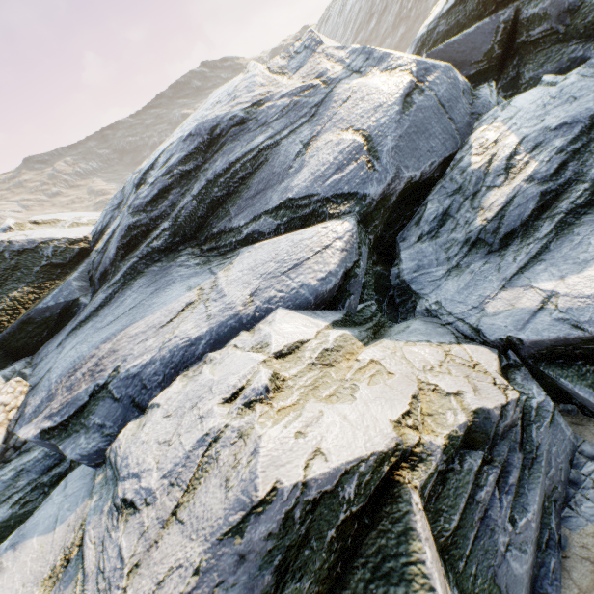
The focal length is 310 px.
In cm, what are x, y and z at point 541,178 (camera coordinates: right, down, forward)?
(428, -207, 532)

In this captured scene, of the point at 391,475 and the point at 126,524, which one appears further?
the point at 126,524

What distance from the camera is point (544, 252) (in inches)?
196

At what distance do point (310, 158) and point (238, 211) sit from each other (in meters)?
2.47

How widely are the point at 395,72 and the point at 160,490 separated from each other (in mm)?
9834

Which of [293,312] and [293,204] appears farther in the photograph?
[293,204]

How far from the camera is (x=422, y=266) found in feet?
21.2

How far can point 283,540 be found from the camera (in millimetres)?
2284

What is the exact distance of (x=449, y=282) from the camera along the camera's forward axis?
19.4ft

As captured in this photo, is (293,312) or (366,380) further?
(293,312)

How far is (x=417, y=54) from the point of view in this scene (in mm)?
13841

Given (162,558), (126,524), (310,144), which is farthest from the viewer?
(310,144)

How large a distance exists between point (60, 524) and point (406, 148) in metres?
9.40

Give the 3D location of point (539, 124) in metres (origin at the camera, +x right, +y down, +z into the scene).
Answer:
(4.76, -3.38, 5.95)

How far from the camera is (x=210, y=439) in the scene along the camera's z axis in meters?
3.14

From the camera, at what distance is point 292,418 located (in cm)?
292

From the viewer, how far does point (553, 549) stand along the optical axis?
3691 millimetres

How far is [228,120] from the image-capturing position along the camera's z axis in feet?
32.7

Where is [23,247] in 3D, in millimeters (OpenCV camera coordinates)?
(-10365, -1899, 11825)

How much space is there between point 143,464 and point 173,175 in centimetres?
905

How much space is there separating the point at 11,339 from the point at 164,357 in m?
8.89

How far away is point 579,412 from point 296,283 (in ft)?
15.8

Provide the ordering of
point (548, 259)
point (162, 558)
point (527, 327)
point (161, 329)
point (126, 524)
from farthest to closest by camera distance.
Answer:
1. point (161, 329)
2. point (548, 259)
3. point (527, 327)
4. point (126, 524)
5. point (162, 558)
